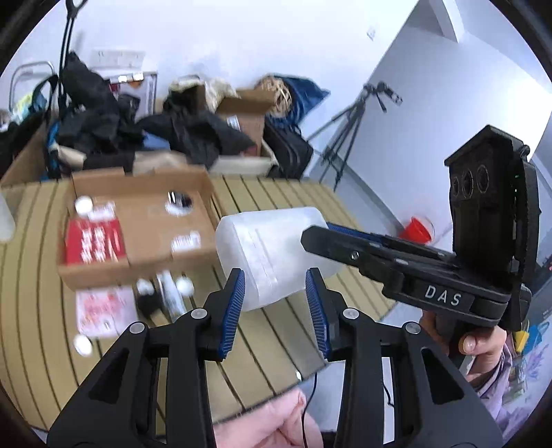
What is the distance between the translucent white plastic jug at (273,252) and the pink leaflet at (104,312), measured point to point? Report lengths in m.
I'd say 0.282 m.
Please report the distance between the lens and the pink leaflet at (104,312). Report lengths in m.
It's roughly 0.215 m from the lens.
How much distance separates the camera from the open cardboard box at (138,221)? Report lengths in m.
I'd say 0.362 m.
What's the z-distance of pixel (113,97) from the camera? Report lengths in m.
About 0.500 m from the camera.
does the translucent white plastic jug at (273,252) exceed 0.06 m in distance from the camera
yes
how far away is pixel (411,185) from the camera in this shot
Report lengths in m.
Pixel (411,185) sits about 1.986 m away.
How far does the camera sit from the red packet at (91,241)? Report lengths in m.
0.254 m or so.
